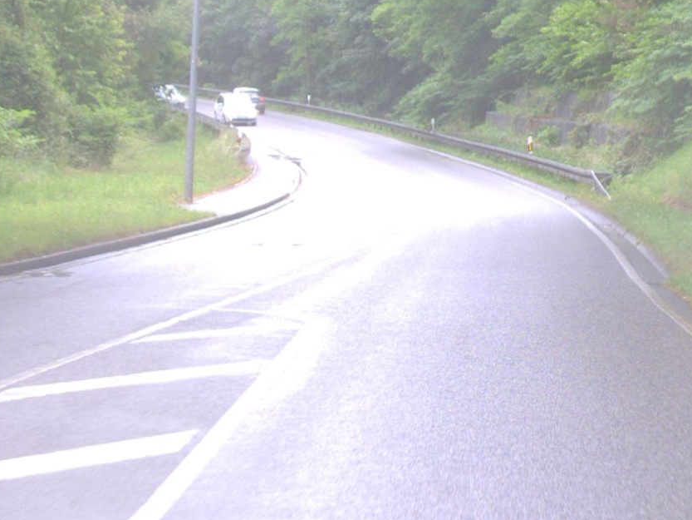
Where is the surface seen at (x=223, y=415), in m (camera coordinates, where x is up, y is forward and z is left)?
(-0.81, 15.16, 0.65)

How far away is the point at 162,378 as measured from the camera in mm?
17450

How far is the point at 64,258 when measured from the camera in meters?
31.0

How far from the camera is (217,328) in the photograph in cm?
2214

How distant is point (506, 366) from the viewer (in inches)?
748

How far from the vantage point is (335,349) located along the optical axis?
66.7 feet

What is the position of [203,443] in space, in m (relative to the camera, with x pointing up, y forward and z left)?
(-0.87, 13.74, 0.68)

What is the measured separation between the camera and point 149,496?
11.8m

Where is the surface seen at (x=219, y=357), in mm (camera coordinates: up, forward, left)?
(-646, 19204, 842)

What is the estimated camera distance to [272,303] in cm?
2600

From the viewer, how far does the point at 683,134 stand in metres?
72.8

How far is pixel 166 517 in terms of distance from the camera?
1125 cm
